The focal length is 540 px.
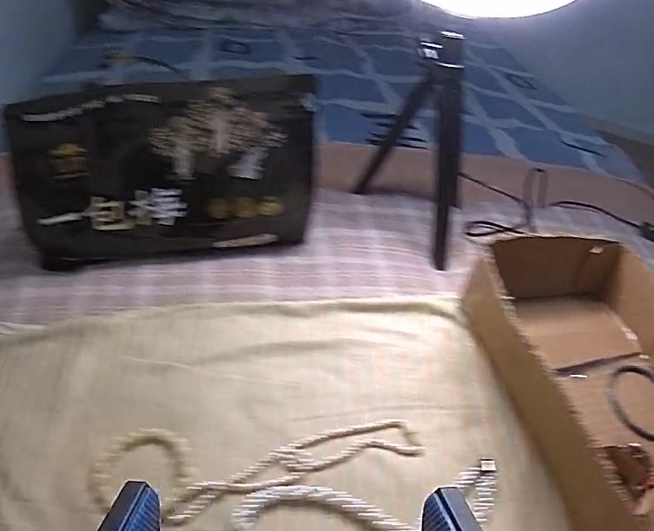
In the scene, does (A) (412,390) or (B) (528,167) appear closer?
(A) (412,390)

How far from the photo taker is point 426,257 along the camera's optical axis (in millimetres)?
476

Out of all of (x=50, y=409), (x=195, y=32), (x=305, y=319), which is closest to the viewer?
(x=50, y=409)

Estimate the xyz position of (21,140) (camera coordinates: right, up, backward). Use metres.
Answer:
(-0.218, 0.100, -0.339)

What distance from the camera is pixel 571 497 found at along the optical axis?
0.281 m

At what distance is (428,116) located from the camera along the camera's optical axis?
30.62 inches

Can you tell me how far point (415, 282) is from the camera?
1.443 feet

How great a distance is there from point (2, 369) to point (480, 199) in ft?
1.594

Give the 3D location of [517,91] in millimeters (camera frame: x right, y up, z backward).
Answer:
(378, 357, -987)

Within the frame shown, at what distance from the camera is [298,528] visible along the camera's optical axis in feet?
0.868

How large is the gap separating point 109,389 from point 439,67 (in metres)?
0.349

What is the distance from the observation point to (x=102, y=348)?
13.33 inches

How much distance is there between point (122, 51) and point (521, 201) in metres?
0.756

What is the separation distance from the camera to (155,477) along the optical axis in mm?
275

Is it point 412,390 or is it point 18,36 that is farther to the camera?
point 18,36

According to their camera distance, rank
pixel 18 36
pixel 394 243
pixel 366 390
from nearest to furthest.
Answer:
pixel 366 390
pixel 394 243
pixel 18 36

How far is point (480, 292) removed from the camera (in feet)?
1.232

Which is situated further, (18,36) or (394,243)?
(18,36)

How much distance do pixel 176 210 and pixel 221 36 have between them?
719 mm

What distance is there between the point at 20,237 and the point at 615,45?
2016 millimetres

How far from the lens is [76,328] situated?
34.7 cm

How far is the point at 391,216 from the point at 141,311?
0.255 metres

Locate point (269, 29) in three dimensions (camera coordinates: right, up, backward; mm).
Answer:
(-111, 510, -1062)
